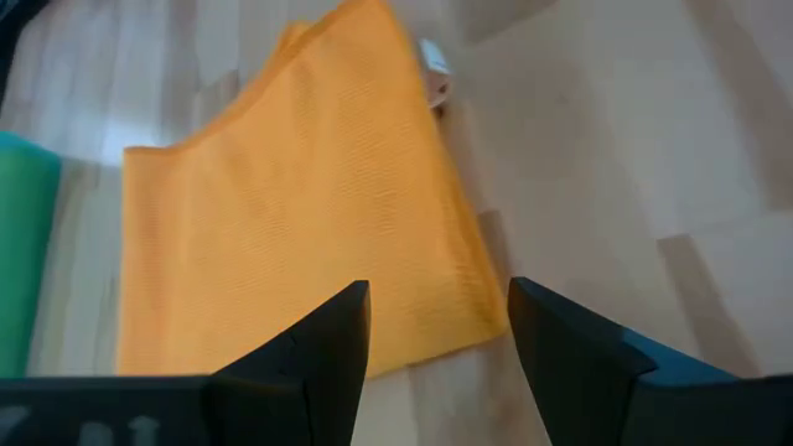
In 3D, how far are the fingertips from the orange cloth at (x=304, y=200) in meters?
Answer:
0.095 m.
What's the forward offset of the green roll at (x=29, y=162) from the fingertips along the tool axis in meters?
Answer:
0.231 m.
Exercise: find the lateral displacement from the fingertips to the green roll at (x=29, y=162). Measure in meters.
Answer:
Left: 0.320 m.
